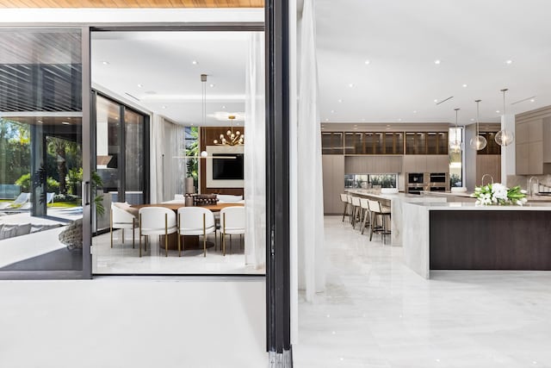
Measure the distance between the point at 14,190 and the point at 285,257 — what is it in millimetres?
3400

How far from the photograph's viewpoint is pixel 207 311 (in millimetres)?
2863

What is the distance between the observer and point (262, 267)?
394 cm

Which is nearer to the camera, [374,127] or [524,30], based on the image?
[524,30]

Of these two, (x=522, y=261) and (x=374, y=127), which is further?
(x=374, y=127)

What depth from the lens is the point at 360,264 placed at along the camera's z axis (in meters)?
4.42

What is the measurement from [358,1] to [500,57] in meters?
2.92

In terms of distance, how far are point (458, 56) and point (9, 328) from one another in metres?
5.91

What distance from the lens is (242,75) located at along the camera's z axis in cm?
589

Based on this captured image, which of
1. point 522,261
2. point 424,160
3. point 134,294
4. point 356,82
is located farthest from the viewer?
point 424,160

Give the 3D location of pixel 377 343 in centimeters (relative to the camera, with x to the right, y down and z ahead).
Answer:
(67, 104, 227)

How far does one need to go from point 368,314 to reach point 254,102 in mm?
2581

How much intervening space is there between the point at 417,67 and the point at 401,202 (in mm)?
2144

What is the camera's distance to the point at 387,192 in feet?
23.5

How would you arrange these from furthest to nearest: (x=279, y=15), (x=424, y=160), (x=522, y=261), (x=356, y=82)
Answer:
(x=424, y=160)
(x=356, y=82)
(x=522, y=261)
(x=279, y=15)

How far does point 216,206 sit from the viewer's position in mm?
5227

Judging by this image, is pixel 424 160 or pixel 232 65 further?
pixel 424 160

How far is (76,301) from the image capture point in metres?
3.11

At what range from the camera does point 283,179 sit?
213 centimetres

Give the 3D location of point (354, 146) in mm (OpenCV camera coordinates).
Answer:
(2397, -1127, 10594)

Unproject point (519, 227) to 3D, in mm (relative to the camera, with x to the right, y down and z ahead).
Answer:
(2881, 518, 4109)

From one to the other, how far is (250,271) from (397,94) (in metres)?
5.08

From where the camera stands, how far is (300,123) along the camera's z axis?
10.7ft
